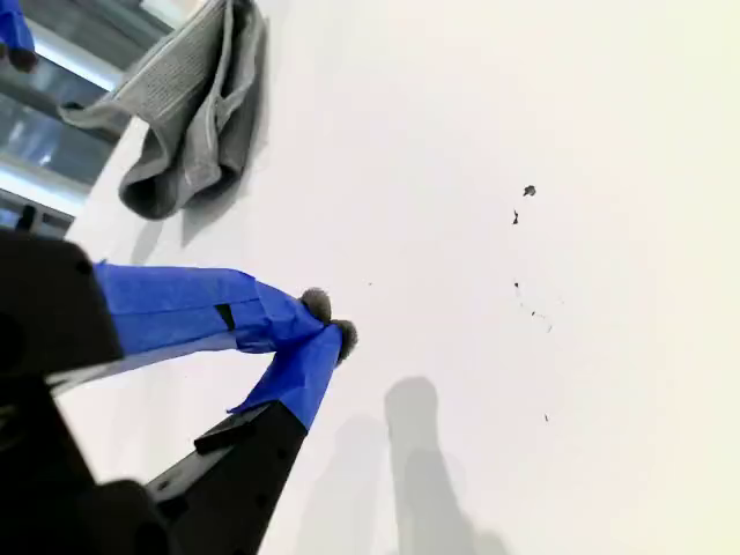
The photo places the surface at (x=688, y=54) at a depth of 0.13 metres.
The z-distance from the camera to the surface at (x=459, y=456) is 0.14 metres.
In camera coordinates, the surface at (x=689, y=367) has a depth of 0.11 metres.
The Euclidean distance from the surface at (x=392, y=465) to the surface at (x=428, y=405) measures 0.02 metres.
The distance from the camera to the surface at (x=428, y=405) is 0.15 metres.
The distance from the surface at (x=459, y=456) to the surface at (x=437, y=232) is 0.07 metres.
Looking at the surface at (x=717, y=369) and the surface at (x=392, y=465), the one further back is the surface at (x=392, y=465).
The surface at (x=437, y=232) appears at a camera distance of 0.17 metres.
